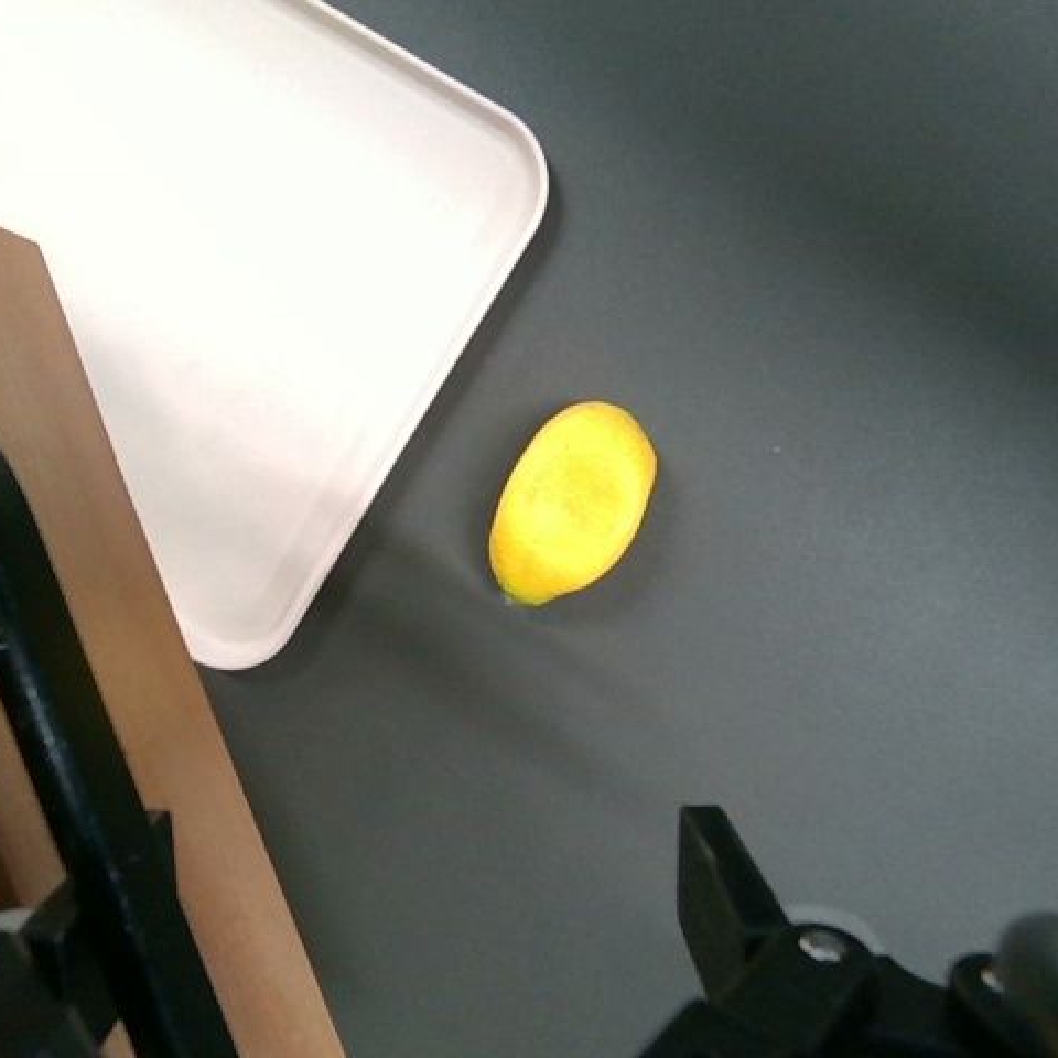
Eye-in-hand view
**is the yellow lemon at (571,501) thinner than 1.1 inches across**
Nope

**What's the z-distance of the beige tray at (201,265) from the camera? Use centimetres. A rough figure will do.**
37

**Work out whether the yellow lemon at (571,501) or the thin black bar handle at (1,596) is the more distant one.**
yellow lemon

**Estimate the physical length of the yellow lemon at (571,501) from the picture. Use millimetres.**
85

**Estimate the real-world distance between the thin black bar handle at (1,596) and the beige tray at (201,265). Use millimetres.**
298

